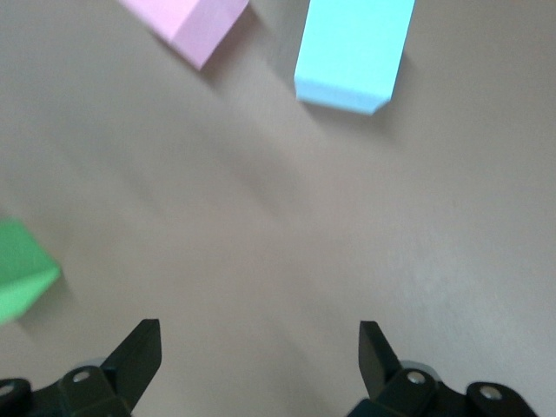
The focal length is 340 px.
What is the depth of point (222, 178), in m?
0.28
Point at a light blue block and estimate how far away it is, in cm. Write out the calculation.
Location: (354, 38)
Opposite edges: (302, 38), (400, 59)
Apparent size = √((400 − 302)² + (59 − 38)²) = 100 px
Physical size ≈ 5.9 cm
Distance = focal length × physical size ÷ apparent size = 340 × 5.9 ÷ 100 = 20.1 cm
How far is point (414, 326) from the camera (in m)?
0.28
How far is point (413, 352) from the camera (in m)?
0.28
